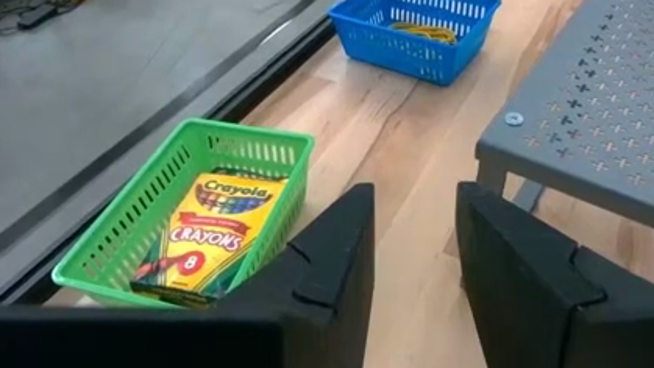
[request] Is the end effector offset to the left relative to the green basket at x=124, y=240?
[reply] No.
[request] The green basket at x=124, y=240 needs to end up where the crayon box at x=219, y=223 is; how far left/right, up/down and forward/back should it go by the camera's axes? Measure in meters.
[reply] right 0.060, up 0.009, forward 0.011
